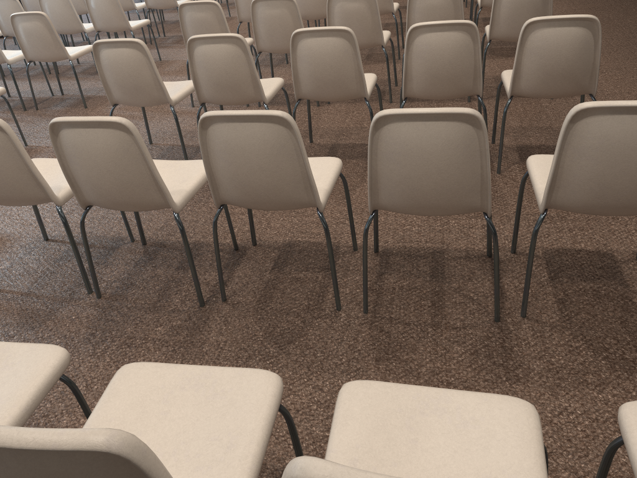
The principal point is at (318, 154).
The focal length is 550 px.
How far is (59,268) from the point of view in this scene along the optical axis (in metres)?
2.69

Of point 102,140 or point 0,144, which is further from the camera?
point 0,144

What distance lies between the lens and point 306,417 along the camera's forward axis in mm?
1781

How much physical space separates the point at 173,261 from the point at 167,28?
6.11 m

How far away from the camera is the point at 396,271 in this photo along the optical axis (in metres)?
2.41

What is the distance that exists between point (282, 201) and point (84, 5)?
20.4ft

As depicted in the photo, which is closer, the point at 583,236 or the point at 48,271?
the point at 583,236

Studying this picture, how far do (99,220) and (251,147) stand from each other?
1613 mm

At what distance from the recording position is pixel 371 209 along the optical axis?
2.01 metres

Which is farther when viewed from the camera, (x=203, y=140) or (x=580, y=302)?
(x=580, y=302)

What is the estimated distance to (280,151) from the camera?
1902 mm

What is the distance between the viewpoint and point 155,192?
2.13 metres

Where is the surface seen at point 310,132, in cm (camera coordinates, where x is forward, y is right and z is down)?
(374, -6, -15)

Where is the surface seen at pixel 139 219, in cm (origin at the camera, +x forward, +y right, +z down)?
(274, -90, 32)

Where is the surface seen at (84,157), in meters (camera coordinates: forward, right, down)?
(2.03, -0.87, 0.01)

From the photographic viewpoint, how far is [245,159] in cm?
193

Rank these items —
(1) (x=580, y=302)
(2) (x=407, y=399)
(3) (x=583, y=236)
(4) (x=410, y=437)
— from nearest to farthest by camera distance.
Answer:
(4) (x=410, y=437), (2) (x=407, y=399), (1) (x=580, y=302), (3) (x=583, y=236)

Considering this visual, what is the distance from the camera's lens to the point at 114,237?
114 inches

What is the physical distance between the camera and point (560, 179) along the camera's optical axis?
5.96 feet

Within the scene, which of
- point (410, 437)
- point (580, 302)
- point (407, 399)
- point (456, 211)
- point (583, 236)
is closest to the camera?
point (410, 437)

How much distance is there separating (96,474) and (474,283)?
1799 mm

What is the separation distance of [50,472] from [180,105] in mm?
4185

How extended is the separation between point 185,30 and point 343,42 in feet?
6.36
